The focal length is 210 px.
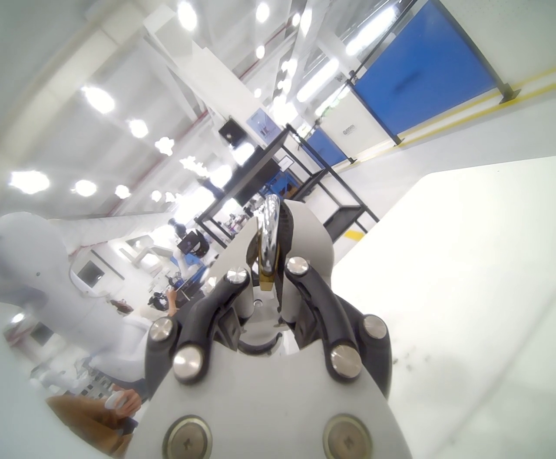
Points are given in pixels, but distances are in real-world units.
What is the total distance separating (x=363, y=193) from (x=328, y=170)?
1.699m

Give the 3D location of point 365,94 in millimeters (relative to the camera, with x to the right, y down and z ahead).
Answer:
(1162, -1624, 2658)

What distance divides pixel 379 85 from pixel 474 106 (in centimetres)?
100.4

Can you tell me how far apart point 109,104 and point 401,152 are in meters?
3.952

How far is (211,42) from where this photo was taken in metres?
3.025

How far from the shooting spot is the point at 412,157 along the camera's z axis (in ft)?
7.384

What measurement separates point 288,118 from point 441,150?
148.27 inches

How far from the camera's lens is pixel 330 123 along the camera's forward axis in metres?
3.561

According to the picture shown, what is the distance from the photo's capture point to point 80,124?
266.0cm

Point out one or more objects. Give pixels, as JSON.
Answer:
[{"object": "brass chrome-shackled padlock", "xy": [265, 273]}]

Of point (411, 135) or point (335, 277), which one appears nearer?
point (335, 277)

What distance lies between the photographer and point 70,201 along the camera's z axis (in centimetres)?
349.3

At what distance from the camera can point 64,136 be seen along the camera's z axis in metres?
2.609

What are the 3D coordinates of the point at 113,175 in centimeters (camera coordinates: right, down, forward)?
(-310.8, -83.8, 388.2)

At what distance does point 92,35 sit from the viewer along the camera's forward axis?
1812 mm

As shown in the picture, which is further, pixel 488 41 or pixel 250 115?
pixel 250 115

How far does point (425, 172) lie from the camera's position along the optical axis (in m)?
1.825

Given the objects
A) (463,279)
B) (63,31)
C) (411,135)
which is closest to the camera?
(463,279)
